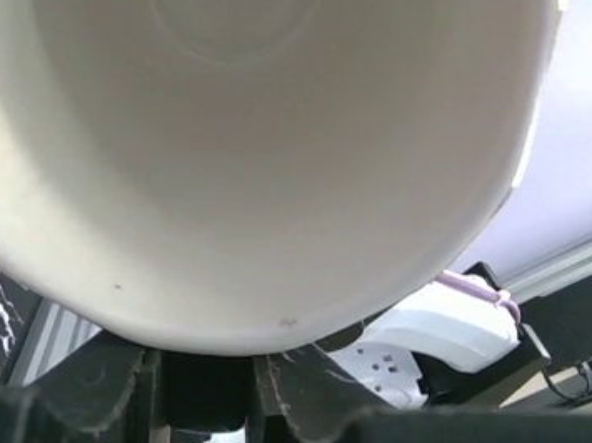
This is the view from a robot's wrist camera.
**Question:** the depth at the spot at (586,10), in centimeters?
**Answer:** 72.9

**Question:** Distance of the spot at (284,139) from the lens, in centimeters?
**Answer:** 9.7

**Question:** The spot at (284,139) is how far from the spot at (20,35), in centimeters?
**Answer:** 4.0

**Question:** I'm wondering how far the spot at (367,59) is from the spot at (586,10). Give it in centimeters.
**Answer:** 73.3

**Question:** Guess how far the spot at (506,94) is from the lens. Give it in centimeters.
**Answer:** 8.3

